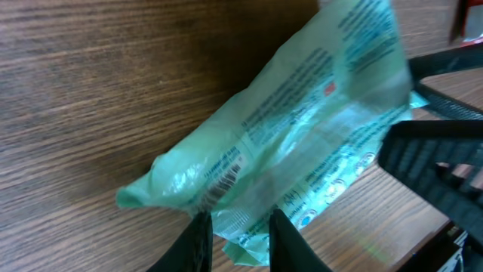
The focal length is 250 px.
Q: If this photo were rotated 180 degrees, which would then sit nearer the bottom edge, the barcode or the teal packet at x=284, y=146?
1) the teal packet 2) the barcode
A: 1
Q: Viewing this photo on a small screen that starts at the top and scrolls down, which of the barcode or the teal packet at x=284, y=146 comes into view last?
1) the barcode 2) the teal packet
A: 1
